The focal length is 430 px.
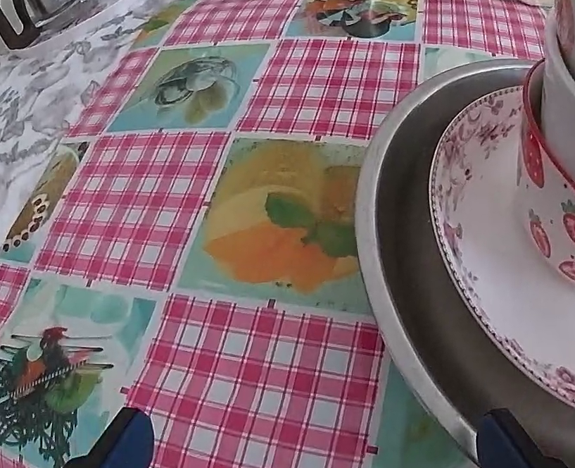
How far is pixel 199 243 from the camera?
0.25m

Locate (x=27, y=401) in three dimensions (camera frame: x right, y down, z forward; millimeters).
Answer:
(-157, 93, 209)

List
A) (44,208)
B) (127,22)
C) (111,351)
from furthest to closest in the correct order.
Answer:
1. (127,22)
2. (44,208)
3. (111,351)

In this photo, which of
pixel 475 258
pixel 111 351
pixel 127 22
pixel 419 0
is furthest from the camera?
pixel 127 22

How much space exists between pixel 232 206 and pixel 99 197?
0.355 ft

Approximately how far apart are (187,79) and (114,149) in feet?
0.29

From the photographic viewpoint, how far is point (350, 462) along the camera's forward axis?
16.9cm

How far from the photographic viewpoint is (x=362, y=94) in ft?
0.99

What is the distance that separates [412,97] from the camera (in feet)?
0.64

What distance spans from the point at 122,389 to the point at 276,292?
9.8 centimetres

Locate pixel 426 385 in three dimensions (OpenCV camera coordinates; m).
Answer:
(0.044, 0.048, 0.127)

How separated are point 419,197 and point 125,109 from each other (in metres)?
0.28

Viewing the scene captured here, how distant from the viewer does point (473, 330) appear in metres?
0.14

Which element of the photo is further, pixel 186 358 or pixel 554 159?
pixel 186 358

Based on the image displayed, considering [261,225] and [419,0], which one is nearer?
[261,225]

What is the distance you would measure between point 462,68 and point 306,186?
115 mm

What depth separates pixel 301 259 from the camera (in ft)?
0.77

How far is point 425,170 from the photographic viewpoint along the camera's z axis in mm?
177

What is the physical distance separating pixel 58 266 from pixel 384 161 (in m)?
0.22

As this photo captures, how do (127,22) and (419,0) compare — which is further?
(127,22)

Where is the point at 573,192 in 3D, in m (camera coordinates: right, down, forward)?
(0.091, -0.016, 0.118)

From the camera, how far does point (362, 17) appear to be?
363 mm

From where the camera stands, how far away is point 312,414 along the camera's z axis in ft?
0.61
